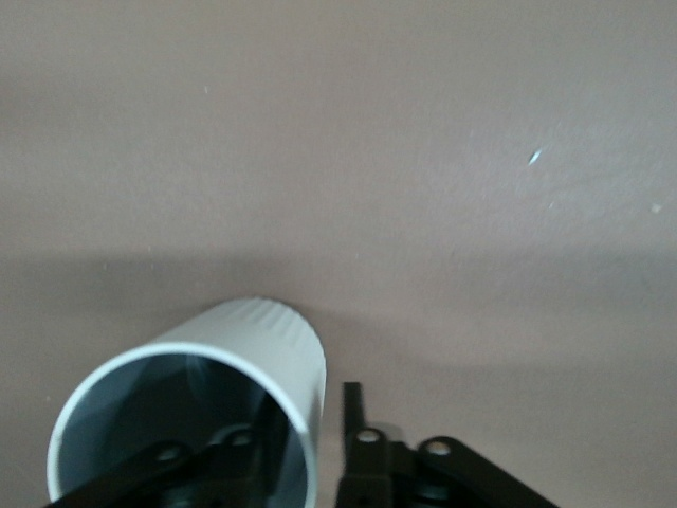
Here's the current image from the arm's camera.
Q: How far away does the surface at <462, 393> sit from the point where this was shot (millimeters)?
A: Around 212 mm.
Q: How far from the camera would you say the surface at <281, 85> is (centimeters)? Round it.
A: The surface at <281, 85> sits about 20 cm away.
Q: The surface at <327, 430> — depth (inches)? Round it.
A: I'd say 8 in.
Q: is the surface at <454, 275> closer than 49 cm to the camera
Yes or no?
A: Yes.
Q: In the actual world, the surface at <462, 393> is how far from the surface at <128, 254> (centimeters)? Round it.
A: Approximately 19 cm.
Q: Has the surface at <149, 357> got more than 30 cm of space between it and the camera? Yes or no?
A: No.
